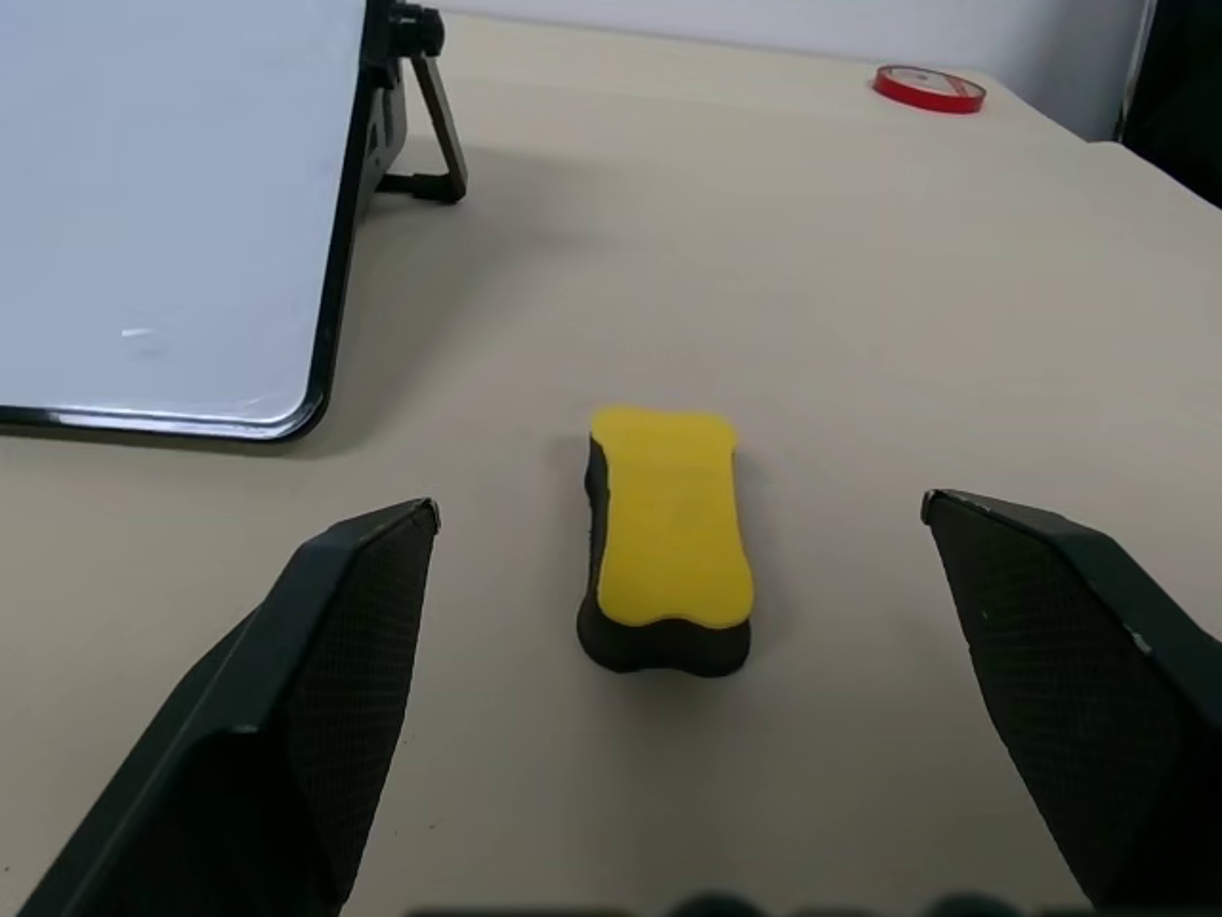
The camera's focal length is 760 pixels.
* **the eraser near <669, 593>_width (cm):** 3.3
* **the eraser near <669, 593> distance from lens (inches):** 6.0
